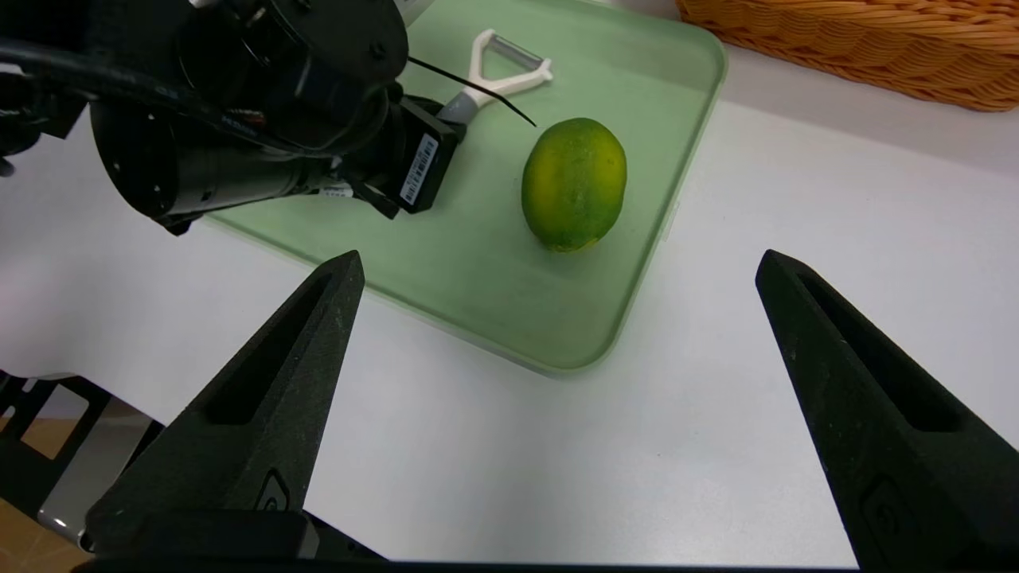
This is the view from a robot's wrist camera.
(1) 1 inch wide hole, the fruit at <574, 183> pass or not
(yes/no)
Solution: No
